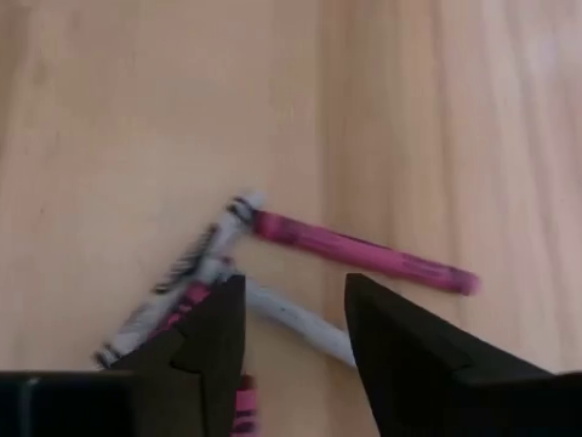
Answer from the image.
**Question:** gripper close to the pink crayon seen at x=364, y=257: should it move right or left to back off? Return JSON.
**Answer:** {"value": "left"}

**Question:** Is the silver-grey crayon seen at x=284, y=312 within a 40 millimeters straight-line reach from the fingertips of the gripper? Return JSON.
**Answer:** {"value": true}

